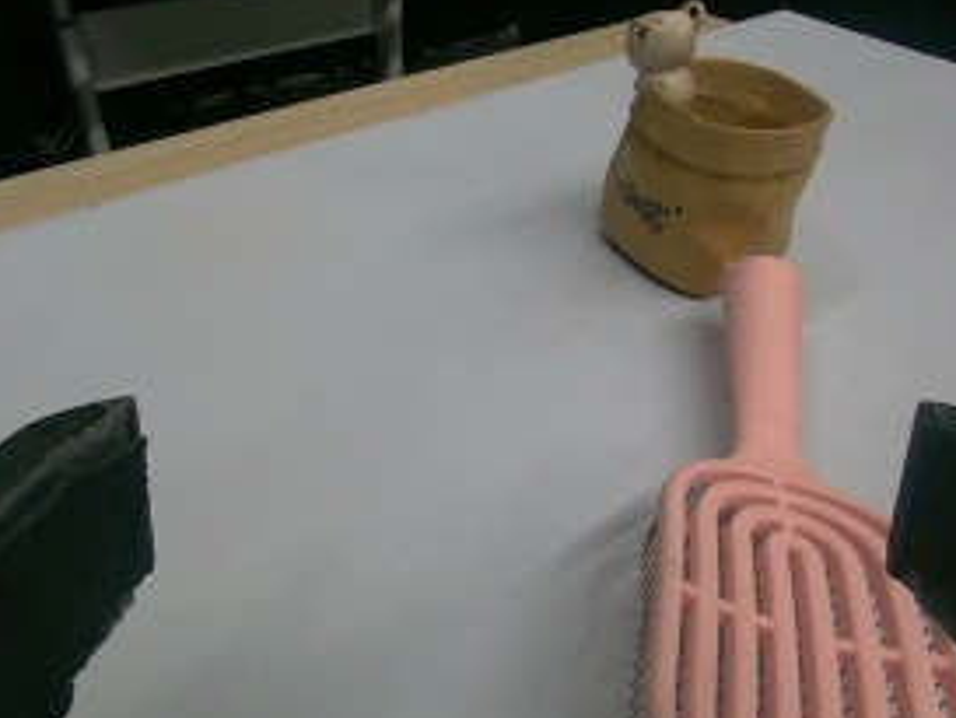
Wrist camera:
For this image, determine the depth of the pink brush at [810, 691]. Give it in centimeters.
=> 16.7
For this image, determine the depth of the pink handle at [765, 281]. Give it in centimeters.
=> 28.2
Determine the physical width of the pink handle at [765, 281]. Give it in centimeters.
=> 2.4
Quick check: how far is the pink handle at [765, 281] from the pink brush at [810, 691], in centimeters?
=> 16.0
